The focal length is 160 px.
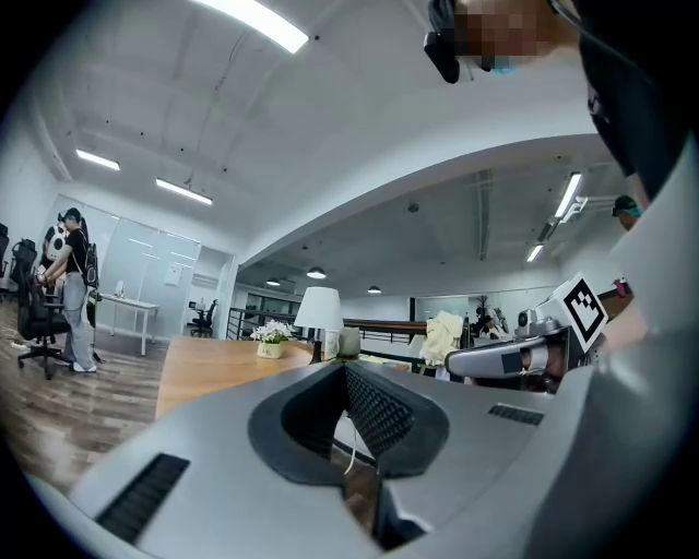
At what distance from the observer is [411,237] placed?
3.99 metres

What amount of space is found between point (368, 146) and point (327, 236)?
9.053ft

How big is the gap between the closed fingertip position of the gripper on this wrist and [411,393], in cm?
5.4

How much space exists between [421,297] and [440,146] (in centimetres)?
552.7

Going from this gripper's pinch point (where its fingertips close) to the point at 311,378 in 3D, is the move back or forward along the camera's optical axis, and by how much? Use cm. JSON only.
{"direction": "back", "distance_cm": 2.5}

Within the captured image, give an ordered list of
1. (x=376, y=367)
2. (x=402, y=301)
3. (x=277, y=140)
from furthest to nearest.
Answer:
1. (x=402, y=301)
2. (x=277, y=140)
3. (x=376, y=367)

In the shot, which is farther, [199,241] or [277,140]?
[199,241]

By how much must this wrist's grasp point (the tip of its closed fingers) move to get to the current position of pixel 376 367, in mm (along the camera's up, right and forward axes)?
(-1, 10, -14)

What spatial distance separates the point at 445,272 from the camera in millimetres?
5101

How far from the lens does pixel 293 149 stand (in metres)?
2.28

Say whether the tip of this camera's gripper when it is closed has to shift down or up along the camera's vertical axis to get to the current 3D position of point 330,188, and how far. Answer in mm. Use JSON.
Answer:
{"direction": "up", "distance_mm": 1248}

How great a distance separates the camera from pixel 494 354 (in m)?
0.12

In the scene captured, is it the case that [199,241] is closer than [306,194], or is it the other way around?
[306,194]

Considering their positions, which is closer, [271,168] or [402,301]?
[271,168]

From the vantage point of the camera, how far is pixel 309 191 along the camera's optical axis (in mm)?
2322

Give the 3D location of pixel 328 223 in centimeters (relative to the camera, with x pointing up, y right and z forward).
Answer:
(74.0, -25.5, 205.7)

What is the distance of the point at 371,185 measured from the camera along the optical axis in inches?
57.80

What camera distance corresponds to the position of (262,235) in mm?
3384

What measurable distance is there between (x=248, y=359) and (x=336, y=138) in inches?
116.07

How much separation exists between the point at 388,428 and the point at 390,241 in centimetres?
447.9

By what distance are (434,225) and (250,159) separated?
4110mm

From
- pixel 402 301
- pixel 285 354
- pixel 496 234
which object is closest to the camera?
pixel 285 354

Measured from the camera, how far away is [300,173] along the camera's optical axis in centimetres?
275.7

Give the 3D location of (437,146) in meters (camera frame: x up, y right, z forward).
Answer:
(1.156, 0.772, 1.090)

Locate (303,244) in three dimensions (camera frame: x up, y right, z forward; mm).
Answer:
(1084, -1333, 4746)

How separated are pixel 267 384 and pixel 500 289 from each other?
21.315 ft

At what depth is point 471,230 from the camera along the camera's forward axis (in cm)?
345.7
